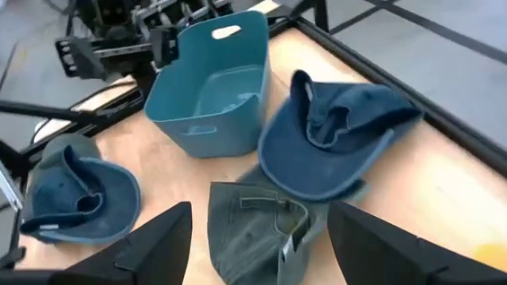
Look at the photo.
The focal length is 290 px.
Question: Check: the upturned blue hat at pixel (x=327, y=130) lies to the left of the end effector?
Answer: No

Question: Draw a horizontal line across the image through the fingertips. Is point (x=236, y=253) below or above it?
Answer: Below

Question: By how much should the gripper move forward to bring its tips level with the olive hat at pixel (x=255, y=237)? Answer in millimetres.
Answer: Roughly 231 millimetres

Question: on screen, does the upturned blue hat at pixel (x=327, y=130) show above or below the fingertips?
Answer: Above

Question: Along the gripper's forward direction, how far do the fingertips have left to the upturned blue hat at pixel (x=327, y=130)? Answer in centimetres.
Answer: Roughly 34.8 centimetres

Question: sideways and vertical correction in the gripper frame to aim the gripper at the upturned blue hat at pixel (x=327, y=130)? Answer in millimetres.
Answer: 144 millimetres to the right; 55 millimetres down

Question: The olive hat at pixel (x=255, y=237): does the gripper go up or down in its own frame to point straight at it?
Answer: Down

